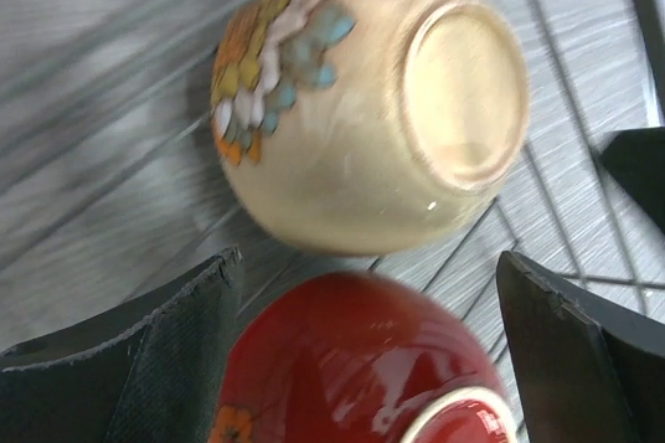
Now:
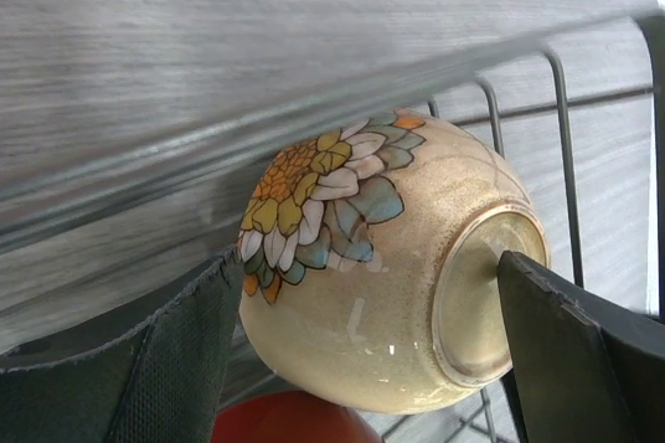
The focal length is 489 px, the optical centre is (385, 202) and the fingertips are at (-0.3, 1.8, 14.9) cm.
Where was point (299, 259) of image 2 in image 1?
[269, 107]
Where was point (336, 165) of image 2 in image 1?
[281, 9]
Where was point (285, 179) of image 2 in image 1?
[238, 40]
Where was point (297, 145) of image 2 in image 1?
[241, 8]
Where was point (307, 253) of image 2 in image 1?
[274, 98]
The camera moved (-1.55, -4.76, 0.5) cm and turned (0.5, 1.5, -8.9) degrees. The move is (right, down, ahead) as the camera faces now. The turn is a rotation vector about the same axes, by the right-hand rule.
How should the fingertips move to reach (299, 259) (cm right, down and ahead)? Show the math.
Match in image 1: (269, 107)
Lens distortion: small
Corrected for the turn = (269, 107) rotated by (-0.5, -1.5, 8.9) degrees = (272, 93)
Shift in y = 93 - 259 = -166 px
Pixels from centre = 93 - 202 = -109 px
Depth = (focal length * move down - pixels from centre * move ahead) / shift = (489 * (-4.76) - (-109) * 0.5) / (-166) = (-2327.64 - (-54.5)) / (-166) = -2273.14 / (-166) = 13.7 cm
Right of the camera = (x - centre x) * depth / focal length = (299 - 385) * 13.7 / 489 = -2.4 cm
Down from the camera = (y - centre y) * depth / focal length = (259 - 202) * 13.7 / 489 = 1.6 cm
Offset = (right, down, depth) - fingertips = (-2.4, 1.6, 13.7) - (-0.3, 1.8, 14.9) = (-2.1, -0.2, -1.2) cm
Would the fingertips close on that exact spot? maybe
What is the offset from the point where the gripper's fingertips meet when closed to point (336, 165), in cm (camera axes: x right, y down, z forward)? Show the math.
Match in image 1: (281, 9)
Lens distortion: small
Corrected for the turn = (281, 9) rotated by (-0.5, -1.5, 8.9) degrees = (299, -2)
Shift in y = -2 - 165 = -167 px
Pixels from centre = -2 - 202 = -204 px
Depth = (focal length * move down - pixels from centre * move ahead) / shift = (489 * (-4.76) - (-204) * 0.5) / (-167) = (-2327.64 - (-102)) / (-167) = -2225.64 / (-167) = 13.3 cm
Right of the camera = (x - centre x) * depth / focal length = (336 - 385) * 13.3 / 489 = -1.3 cm
Down from the camera = (y - centre y) * depth / focal length = (165 - 202) * 13.3 / 489 = -1.0 cm
Offset = (right, down, depth) - fingertips = (-1.3, -1.0, 13.3) - (-0.3, 1.8, 14.9) = (-1.0, -2.8, -1.6) cm
Would the fingertips close on that exact spot? no
